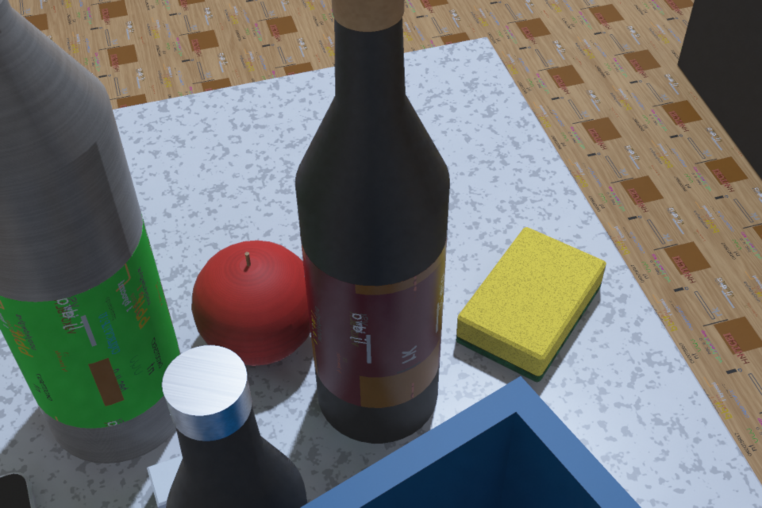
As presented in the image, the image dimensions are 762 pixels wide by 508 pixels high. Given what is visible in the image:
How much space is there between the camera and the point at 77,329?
495 mm

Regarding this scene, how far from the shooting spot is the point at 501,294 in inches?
25.12

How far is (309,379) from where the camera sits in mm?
630

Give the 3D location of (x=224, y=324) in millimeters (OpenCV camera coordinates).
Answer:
(-94, 42, 589)

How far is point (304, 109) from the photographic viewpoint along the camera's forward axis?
2.635 feet

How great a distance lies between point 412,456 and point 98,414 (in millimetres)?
228

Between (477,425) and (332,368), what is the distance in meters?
0.159

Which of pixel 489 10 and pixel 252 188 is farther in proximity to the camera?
pixel 489 10

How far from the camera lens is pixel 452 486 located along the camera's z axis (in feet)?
1.399

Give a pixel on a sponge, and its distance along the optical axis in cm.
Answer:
[530,303], 63.3 cm

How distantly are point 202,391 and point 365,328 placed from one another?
171 mm

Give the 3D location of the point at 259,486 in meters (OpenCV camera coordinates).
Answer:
(-0.048, 0.092, 0.390)

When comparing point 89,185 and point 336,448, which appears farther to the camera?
point 336,448

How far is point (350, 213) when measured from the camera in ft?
1.492

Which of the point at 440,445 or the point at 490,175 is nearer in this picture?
the point at 440,445

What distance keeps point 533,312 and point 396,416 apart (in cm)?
11.7

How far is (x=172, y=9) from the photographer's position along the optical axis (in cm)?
192.5

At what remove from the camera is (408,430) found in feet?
1.956
